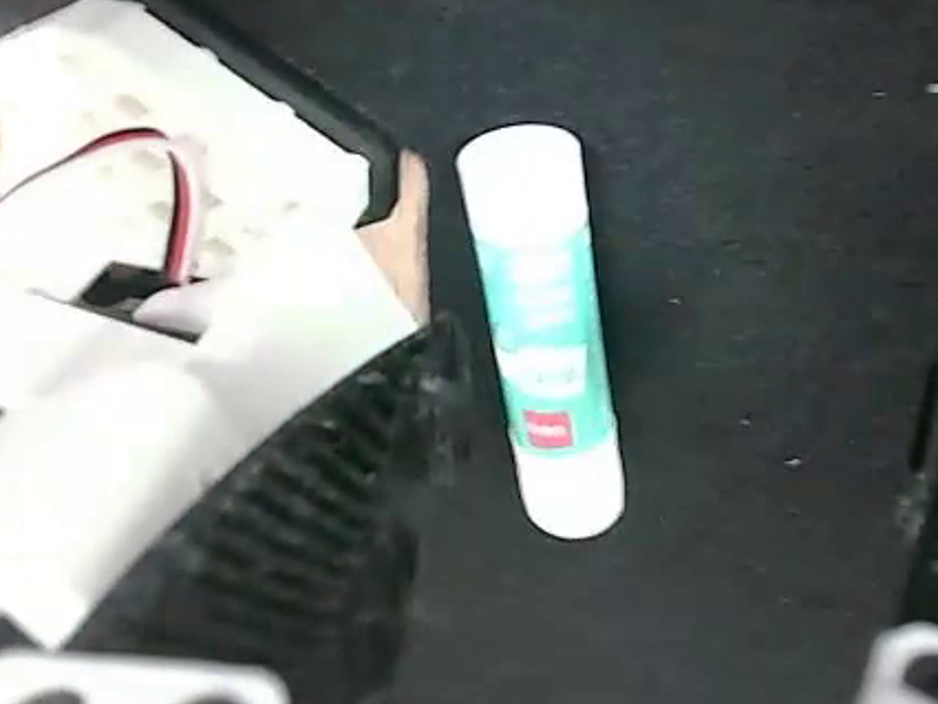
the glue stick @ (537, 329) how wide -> about 20 millimetres
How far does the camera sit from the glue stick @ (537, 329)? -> about 176 millimetres
